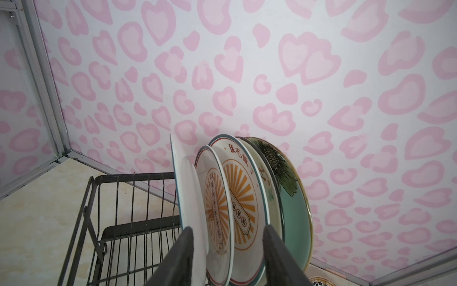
Is the fingertip distance to the green-glazed plate @ (294, 200) shorter than 2.7 in?
Answer:
No
